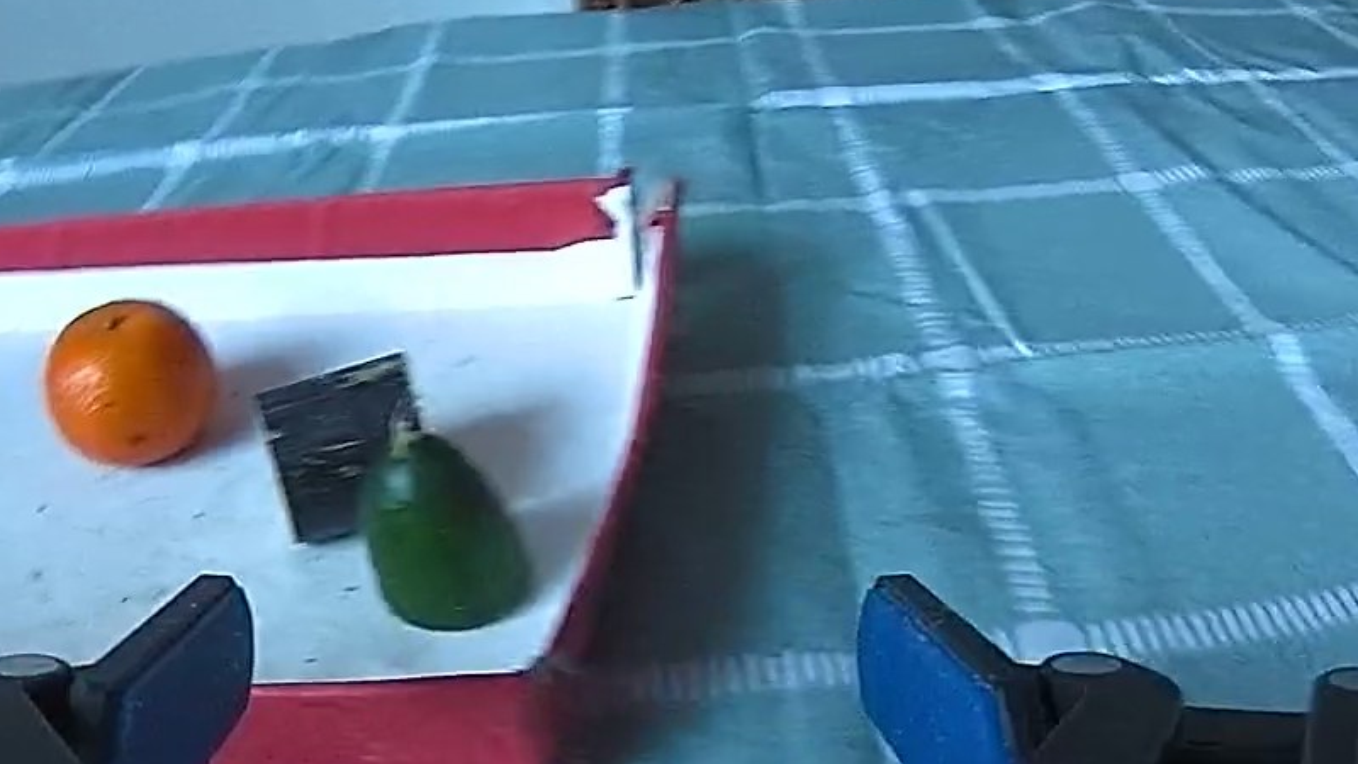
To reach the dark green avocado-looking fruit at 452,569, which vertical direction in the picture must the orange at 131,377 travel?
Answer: down
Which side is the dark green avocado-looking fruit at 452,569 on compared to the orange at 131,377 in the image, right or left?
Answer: right
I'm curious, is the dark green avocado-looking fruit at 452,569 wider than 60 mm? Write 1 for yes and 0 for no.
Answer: 0
